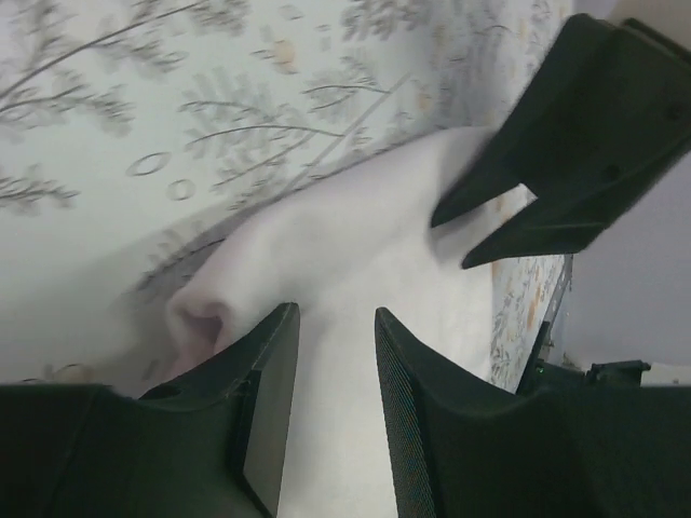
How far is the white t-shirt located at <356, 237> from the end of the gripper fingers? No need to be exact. About 4 centimeters.
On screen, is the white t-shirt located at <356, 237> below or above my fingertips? Above.
